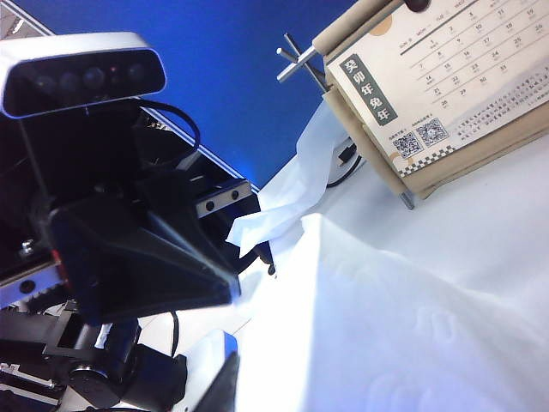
As far as I can tell, the calendar at (446, 95) is 28.8 centimetres from the camera.
In this image, the depth of pixel (495, 172) is roughly 30.4 centimetres.
The distance between the camera and pixel (456, 72) comes out to 27.8 centimetres.
Of pixel (27, 345) and pixel (69, 251), the one sitting further away is pixel (27, 345).
Of pixel (519, 215) and pixel (420, 236), the one with the larger depth is pixel (420, 236).
In camera coordinates, pixel (417, 113) has a depth of 30.3 centimetres.
